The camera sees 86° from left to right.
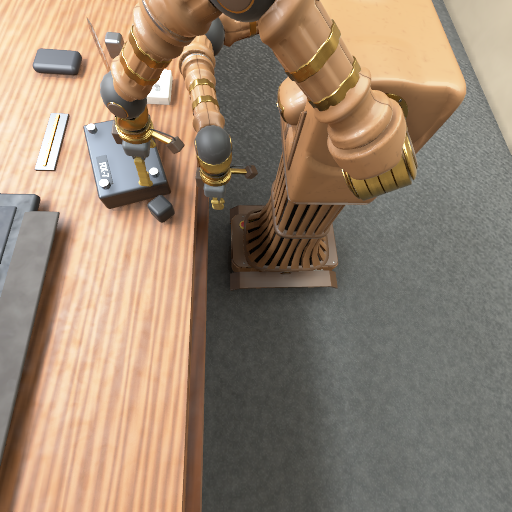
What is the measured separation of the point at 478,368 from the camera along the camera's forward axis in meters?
1.427

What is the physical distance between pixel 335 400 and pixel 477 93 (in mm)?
2606

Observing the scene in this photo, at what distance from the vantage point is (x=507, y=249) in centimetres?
170.2

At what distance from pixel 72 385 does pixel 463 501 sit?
5.522 feet

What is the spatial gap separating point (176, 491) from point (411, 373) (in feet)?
4.225

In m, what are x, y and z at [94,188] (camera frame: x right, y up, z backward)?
(-0.435, 0.182, -0.730)

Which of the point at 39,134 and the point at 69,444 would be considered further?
the point at 39,134

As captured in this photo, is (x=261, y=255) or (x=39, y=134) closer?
(x=39, y=134)

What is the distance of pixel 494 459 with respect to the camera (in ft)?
4.220

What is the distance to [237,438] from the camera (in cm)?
121.4

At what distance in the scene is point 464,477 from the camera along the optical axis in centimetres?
124.8

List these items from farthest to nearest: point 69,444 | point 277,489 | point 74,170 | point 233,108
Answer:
point 233,108 → point 277,489 → point 74,170 → point 69,444

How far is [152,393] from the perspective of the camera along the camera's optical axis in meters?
0.578

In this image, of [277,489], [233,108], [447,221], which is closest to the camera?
[277,489]

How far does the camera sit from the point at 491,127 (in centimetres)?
207.0

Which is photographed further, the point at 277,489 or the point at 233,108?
the point at 233,108

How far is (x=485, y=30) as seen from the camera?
2.187 metres

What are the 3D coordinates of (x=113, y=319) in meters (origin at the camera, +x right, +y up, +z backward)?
(-0.326, -0.145, -0.622)

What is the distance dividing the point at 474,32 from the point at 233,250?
286.0 centimetres

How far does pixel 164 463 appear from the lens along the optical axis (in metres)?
0.539

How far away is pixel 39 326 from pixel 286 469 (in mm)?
1156

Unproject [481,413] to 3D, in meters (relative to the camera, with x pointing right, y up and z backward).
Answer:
(1.123, -0.785, -1.352)

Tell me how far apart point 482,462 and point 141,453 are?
62.89 inches
